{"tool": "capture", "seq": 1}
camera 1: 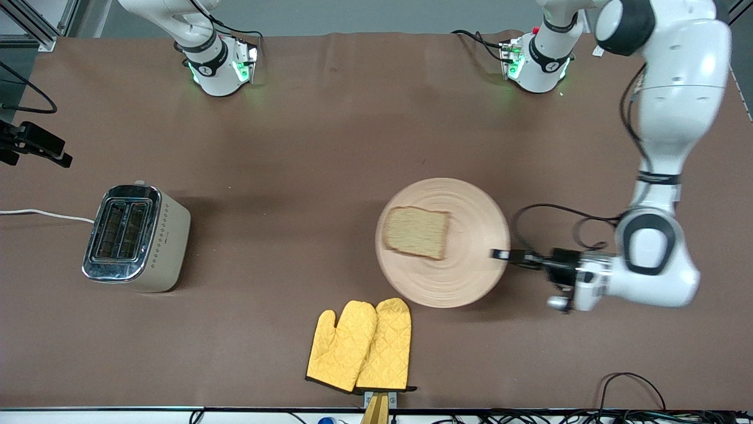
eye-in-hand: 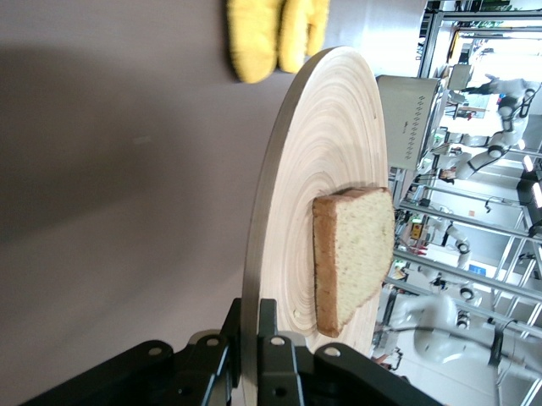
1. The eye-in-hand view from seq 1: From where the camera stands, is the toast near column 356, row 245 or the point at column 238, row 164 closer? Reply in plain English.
Of the toast near column 356, row 245 and the point at column 238, row 164, nearest the camera position is the toast near column 356, row 245.
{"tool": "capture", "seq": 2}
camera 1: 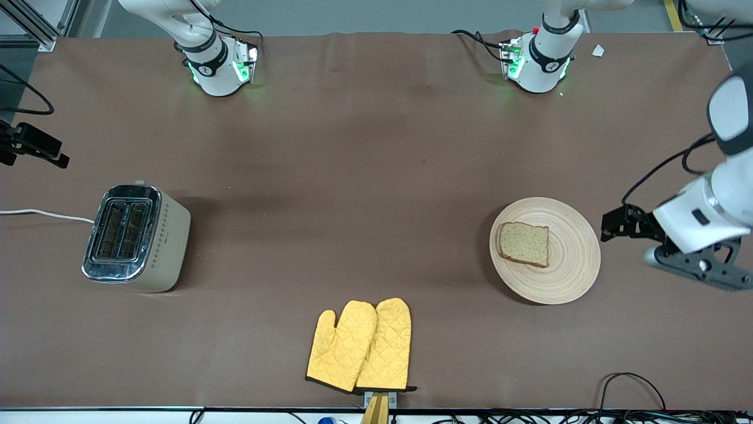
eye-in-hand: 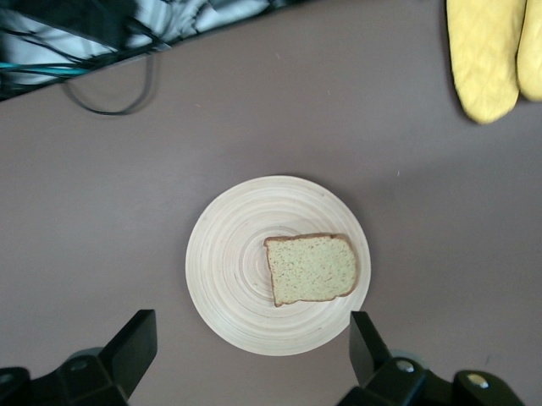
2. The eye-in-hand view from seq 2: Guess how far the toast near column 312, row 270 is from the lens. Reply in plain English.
The toast near column 312, row 270 sits 0.537 m from the camera.
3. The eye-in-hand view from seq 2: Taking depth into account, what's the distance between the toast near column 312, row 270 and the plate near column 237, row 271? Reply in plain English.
The distance separating the toast near column 312, row 270 and the plate near column 237, row 271 is roughly 0.127 m.
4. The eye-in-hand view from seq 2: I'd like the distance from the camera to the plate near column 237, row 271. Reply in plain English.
The distance from the camera to the plate near column 237, row 271 is 0.561 m.
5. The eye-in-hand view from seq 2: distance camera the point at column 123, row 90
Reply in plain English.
The point at column 123, row 90 lies at roughly 0.541 m from the camera.
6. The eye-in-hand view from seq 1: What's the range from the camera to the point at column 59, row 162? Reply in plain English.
Relative to the camera, the point at column 59, row 162 sits at a depth of 0.237 m.
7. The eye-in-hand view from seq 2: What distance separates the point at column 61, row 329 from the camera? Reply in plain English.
The camera sees the point at column 61, row 329 at a depth of 0.579 m.
